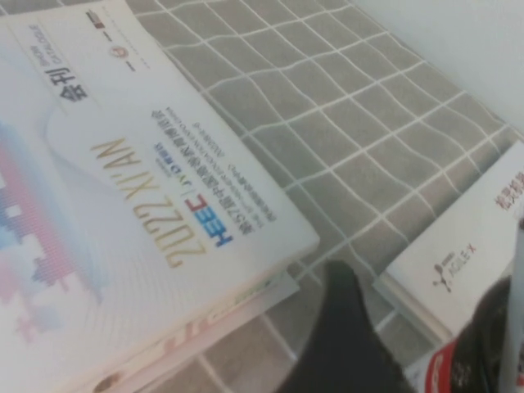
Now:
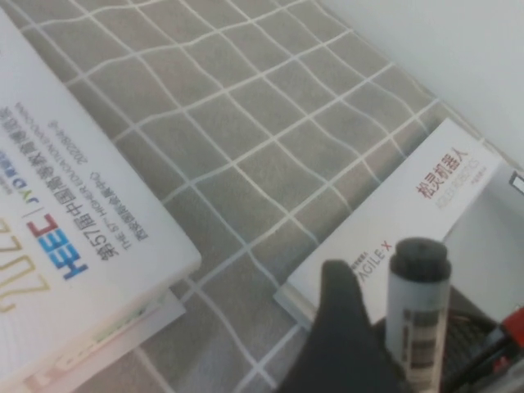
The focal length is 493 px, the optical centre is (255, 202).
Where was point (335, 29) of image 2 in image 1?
[410, 59]
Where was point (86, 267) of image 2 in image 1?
[232, 238]
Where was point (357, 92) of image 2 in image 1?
[434, 115]
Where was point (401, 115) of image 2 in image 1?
[475, 136]
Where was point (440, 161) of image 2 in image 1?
[514, 178]
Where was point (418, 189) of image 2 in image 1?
[496, 201]
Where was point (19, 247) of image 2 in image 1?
[180, 218]
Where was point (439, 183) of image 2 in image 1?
[514, 198]
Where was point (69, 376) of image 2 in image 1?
[213, 328]
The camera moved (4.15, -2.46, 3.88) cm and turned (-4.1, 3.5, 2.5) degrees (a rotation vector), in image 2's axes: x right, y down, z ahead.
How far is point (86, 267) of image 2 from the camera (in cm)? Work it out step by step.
Match in image 1: (232, 238)
Lens distortion: small
With the camera's turn undone = (232, 238) rotated by (4.1, -3.5, -2.5) degrees = (203, 204)
Disparity in x = 203 - 86 = 117 px
Pixels from centre = 203 - 255 = -52 px
Depth = (focal length * move right - pixels from centre * move ahead) / disparity = (493 * 4.15 - (-52) * 3.88) / 117 = (2045.95 - (-201.76)) / 117 = 2247.71 / 117 = 19.2 cm
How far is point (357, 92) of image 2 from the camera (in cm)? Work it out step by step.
Match in image 1: (434, 115)
Lens distortion: small
With the camera's turn undone = (434, 115) rotated by (4.1, -3.5, -2.5) degrees = (398, 73)
Disparity in x = 398 - 357 = 41 px
Pixels from centre = 398 - 255 = 143 px
Depth = (focal length * move right - pixels from centre * move ahead) / disparity = (493 * 4.15 - 143 * 3.88) / 41 = (2045.95 - 554.84) / 41 = 1491.11 / 41 = 36.4 cm
